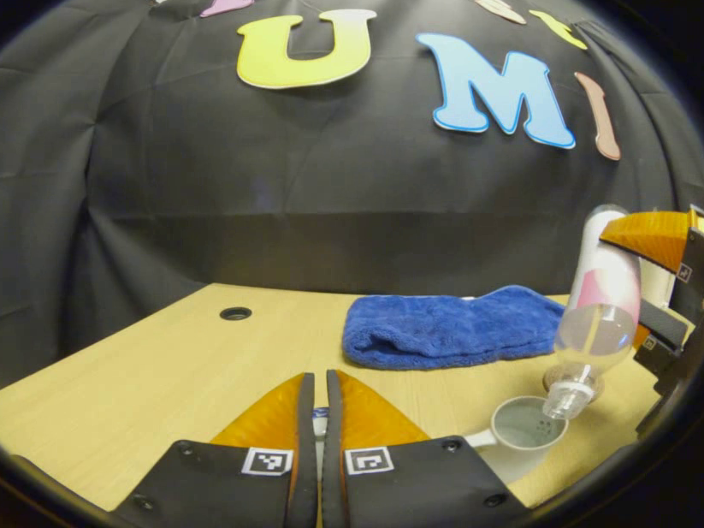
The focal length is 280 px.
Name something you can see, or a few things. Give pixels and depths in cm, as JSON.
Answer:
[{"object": "light wooden bench", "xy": [172, 375], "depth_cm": 24.4}, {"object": "folded blue towel", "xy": [450, 331], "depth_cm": 35.1}]

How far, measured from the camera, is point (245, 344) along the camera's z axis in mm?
348

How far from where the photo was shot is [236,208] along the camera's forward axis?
54.2 centimetres

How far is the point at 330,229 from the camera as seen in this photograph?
54.7 cm

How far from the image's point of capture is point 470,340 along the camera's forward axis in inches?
13.13

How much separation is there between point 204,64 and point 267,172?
406 millimetres

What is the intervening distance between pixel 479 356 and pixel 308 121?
0.57 meters

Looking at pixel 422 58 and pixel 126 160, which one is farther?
pixel 126 160

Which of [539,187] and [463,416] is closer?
[463,416]

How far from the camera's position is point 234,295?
1.785 feet

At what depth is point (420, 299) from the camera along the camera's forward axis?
465 mm

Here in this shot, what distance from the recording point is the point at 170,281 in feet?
1.93

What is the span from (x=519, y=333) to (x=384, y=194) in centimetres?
37.3

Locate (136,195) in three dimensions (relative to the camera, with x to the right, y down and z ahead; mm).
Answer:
(-533, -194, 509)

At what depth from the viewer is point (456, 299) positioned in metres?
0.45

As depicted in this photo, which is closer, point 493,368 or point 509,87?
point 493,368

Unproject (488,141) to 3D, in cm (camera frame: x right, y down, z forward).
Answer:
(29.8, -28.6, 47.7)

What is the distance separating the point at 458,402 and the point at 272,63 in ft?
2.50
